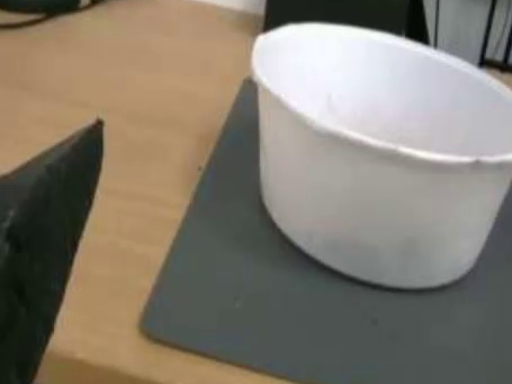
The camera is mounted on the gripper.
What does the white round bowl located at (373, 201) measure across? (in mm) The white round bowl located at (373, 201): about 178 millimeters.
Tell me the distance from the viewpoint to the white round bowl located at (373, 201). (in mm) Its depth is about 361 millimeters.
